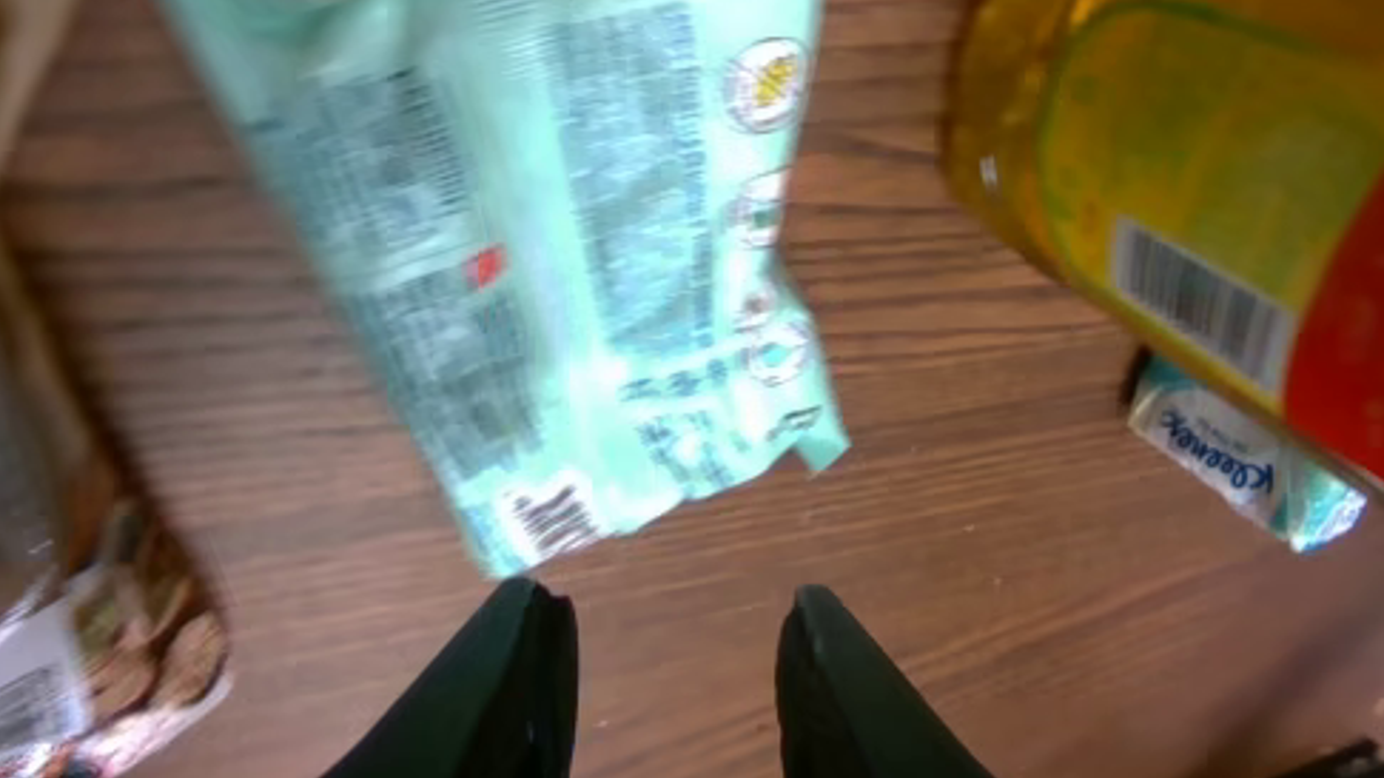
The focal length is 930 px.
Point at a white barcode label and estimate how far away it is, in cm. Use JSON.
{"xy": [1220, 314], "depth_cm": 13.1}
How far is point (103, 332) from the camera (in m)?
0.140
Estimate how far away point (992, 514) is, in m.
0.256
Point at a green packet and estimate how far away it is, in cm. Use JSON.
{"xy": [511, 104], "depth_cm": 11.6}
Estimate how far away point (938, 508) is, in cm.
24.5
